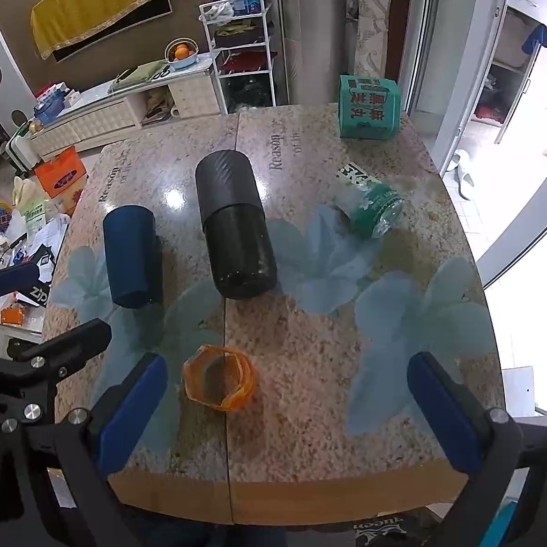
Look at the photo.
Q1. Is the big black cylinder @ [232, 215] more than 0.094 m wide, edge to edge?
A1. No.

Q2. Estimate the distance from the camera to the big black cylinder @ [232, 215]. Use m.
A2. The depth is 0.298 m.

